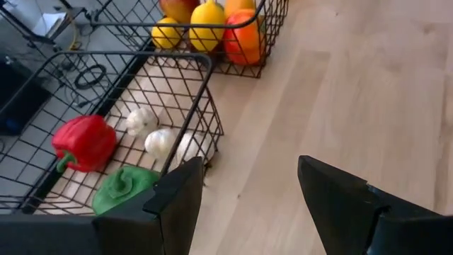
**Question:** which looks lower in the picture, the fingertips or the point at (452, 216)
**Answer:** the point at (452, 216)

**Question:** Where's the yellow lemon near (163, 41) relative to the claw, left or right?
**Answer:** left

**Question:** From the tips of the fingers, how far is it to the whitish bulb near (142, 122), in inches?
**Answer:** 10.9 inches

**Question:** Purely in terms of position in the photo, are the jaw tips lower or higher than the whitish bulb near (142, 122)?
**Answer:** lower

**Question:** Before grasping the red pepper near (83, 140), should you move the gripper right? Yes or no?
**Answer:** no

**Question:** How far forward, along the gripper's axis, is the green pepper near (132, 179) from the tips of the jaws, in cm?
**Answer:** 12.2 centimetres

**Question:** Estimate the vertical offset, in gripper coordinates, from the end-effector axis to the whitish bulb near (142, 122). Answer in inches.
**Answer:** 2.1 inches down

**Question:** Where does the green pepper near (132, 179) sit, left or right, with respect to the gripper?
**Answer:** left

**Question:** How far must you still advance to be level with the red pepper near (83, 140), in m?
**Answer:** 0.197 metres

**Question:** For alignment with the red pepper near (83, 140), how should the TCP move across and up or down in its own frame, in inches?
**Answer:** 8.4 inches left; 2.7 inches down

